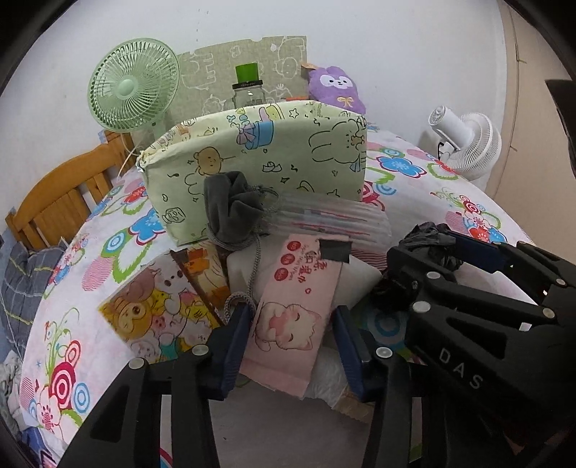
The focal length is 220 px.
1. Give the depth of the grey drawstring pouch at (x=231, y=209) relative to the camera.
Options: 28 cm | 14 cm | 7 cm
14 cm
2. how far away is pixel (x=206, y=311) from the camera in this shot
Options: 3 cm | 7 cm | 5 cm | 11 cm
11 cm
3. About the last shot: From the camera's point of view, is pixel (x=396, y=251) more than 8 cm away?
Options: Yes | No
Yes
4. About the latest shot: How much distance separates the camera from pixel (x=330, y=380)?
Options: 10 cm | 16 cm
10 cm
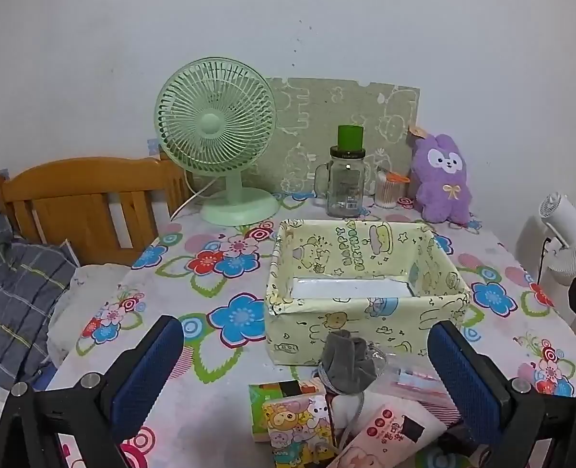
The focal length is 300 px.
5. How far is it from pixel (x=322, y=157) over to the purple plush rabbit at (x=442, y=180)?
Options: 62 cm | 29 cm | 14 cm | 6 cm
29 cm
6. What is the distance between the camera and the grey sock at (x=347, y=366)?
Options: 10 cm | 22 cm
22 cm
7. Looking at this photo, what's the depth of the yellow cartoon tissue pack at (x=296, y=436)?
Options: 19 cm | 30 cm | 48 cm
19 cm
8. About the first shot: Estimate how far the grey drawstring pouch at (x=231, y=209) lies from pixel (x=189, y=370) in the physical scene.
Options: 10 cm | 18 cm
10 cm
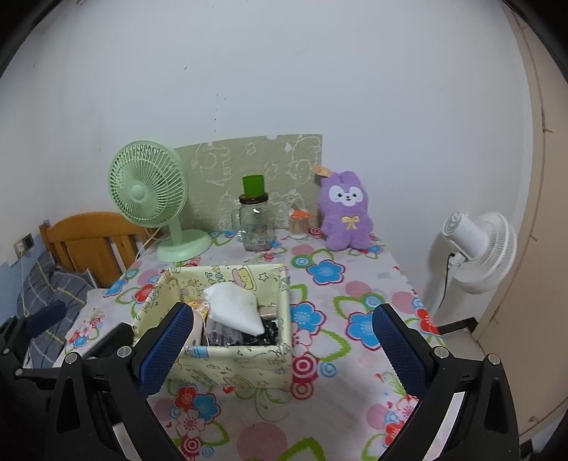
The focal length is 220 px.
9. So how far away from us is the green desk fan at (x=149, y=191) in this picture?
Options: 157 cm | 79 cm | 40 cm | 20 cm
40 cm
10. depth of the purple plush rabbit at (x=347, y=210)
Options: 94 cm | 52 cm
52 cm
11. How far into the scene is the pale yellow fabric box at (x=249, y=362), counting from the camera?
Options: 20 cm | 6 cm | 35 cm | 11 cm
20 cm
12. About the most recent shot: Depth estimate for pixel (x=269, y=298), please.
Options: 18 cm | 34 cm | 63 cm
34 cm
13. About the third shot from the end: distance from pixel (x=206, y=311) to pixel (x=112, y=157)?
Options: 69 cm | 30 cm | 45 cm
69 cm
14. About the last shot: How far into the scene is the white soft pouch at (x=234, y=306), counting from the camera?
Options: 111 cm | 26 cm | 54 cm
26 cm
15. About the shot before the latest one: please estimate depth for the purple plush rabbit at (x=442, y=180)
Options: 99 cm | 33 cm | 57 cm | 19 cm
57 cm
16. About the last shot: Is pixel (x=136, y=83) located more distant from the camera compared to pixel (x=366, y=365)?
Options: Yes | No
Yes
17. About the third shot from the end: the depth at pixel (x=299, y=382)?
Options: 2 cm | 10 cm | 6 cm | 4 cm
10 cm
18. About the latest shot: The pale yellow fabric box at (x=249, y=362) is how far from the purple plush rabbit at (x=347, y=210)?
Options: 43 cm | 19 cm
43 cm
